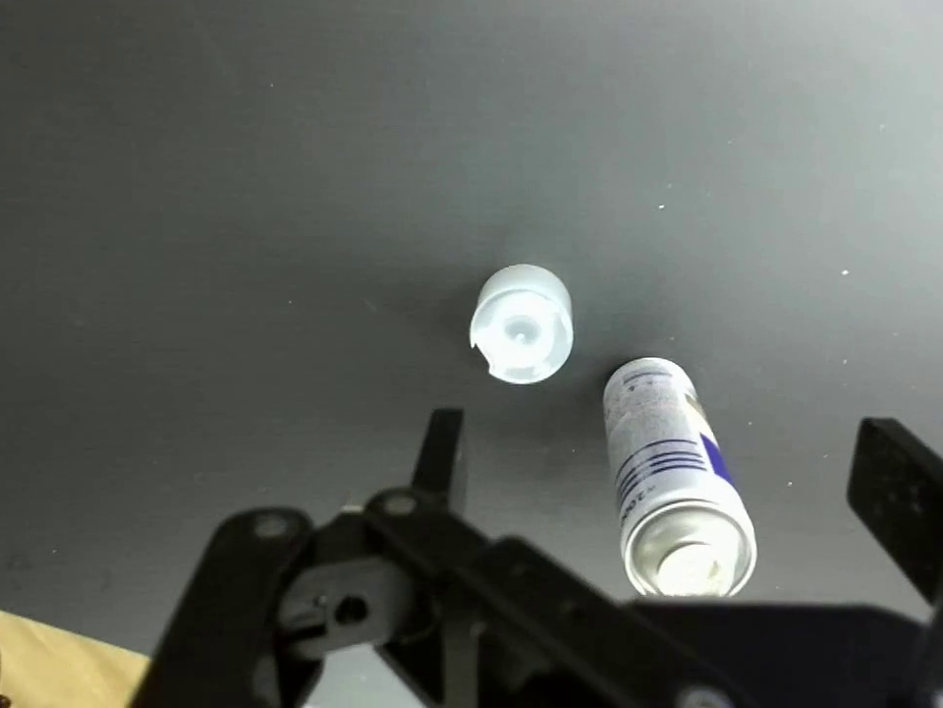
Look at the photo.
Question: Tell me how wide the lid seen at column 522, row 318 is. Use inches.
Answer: 2 inches

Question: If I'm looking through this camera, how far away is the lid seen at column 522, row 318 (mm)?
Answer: 411 millimeters

